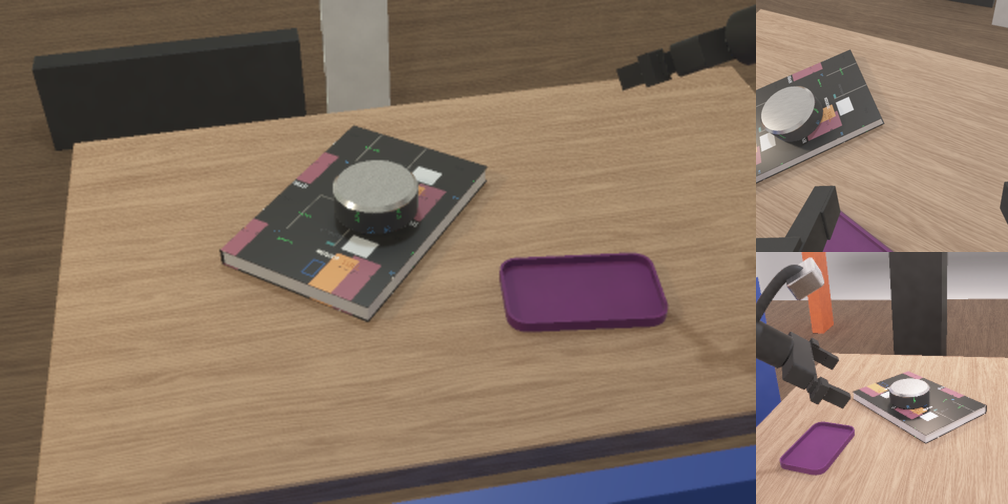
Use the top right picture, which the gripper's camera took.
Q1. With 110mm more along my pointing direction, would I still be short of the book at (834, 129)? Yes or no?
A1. yes

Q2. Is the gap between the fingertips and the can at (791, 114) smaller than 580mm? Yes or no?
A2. yes

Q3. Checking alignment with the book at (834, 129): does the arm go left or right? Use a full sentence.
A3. To center on the book at (834, 129), the arm must translate left.

